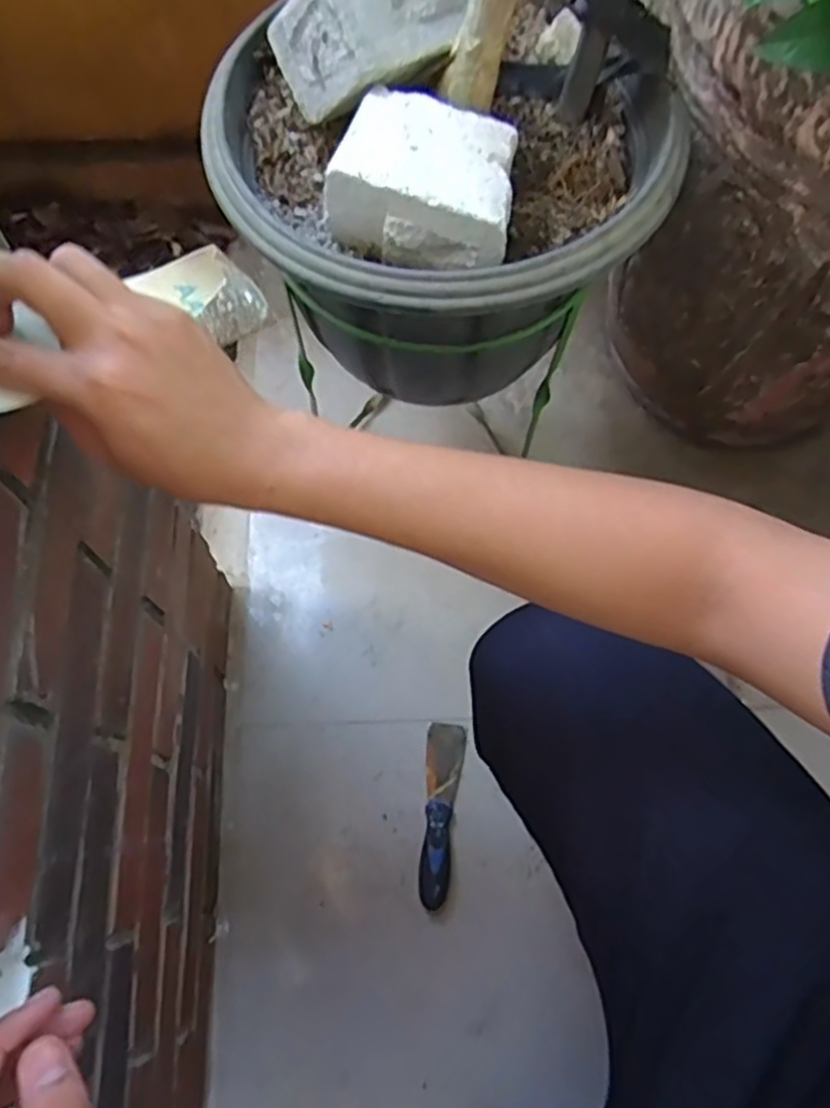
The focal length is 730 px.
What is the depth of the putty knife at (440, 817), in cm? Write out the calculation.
Opposite edges: (447, 724), (436, 912)
True size across the line of sight ≈ 21.6 cm
Size in the image = √((447 - 436)² + (912 - 724)²) = 188 px
Depth = focal length · true size / size in the image = 730 · 21.6 / 188 = 83.9 cm
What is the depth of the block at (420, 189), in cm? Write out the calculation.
Opposite edges: (323, 184), (510, 183)
True size across the line of sight ≈ 13.7 cm
Size in the image = √((510 - 323)² + (184 - 183)²) = 187 px
Depth = focal length · true size / size in the image = 730 · 13.7 / 187 = 53.5 cm
